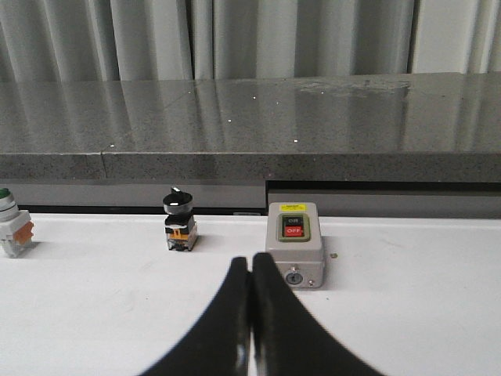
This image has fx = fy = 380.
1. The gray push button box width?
I'd say 5.5 cm.
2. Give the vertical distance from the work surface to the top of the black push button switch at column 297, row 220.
Its top is 5.2 cm up.
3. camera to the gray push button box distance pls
The depth is 38.8 cm.
